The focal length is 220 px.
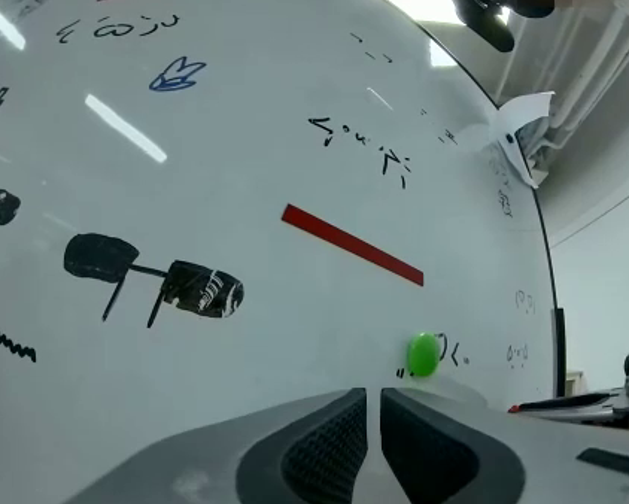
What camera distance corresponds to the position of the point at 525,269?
0.829 ft

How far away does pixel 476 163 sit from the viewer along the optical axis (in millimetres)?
251

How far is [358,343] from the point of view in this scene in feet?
0.374

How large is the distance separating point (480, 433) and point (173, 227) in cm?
14.2

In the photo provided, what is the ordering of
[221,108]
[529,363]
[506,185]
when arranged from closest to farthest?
[221,108]
[529,363]
[506,185]

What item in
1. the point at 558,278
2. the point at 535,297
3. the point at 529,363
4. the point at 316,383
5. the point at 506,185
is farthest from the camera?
the point at 558,278

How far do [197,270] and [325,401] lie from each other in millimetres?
80

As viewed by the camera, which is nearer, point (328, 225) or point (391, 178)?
point (328, 225)

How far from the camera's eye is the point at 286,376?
0.314ft

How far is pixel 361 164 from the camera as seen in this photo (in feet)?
0.497

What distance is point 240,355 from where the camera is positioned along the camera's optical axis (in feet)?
0.300

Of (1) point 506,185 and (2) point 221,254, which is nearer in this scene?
(2) point 221,254

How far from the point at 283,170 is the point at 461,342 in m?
0.181

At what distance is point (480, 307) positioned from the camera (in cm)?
17.1

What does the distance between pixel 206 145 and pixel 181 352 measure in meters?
0.097

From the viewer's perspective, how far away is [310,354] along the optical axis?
0.337 ft

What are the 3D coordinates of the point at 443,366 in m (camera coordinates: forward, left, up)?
(0.133, -0.092, -0.084)

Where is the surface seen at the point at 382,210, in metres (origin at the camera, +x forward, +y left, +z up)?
(0.148, -0.045, 0.029)

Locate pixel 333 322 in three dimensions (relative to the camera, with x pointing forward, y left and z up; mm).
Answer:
(112, -9, -36)

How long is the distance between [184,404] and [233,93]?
0.534 feet

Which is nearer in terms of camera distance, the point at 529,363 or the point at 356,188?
the point at 356,188

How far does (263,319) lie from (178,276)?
0.041 m

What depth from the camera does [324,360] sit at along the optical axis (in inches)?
4.11
